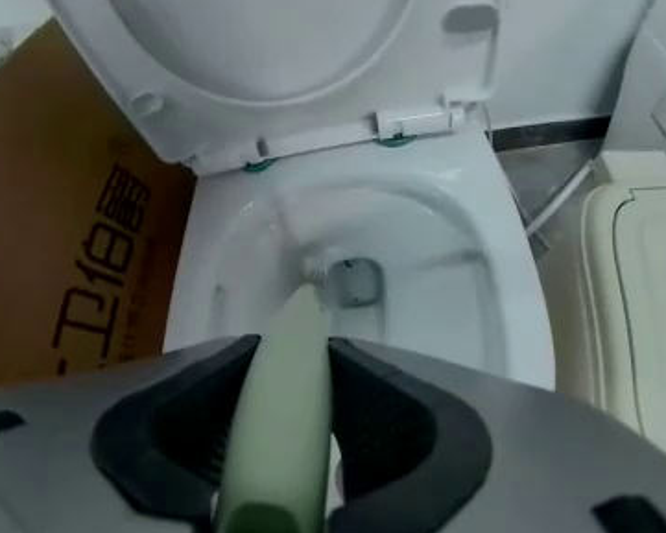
**Which is at less depth: pixel [183, 131] or the bowl at [447, 253]?**
pixel [183, 131]

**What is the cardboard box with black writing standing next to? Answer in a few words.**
the white toilet

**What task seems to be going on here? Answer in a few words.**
scrubbing a toilet bowl

**What distance is the toilet brush at [277, 426] from the camera at, in cm? No need to be exact. Say it as you would aloud.**
eight centimetres

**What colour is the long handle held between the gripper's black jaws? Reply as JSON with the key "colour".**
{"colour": "light green"}

**Distance between the drain at [347, 284] and the bowl at [447, 253] please
Answer in cm. No need to be exact. Say it as you would aloud.**
twenty centimetres

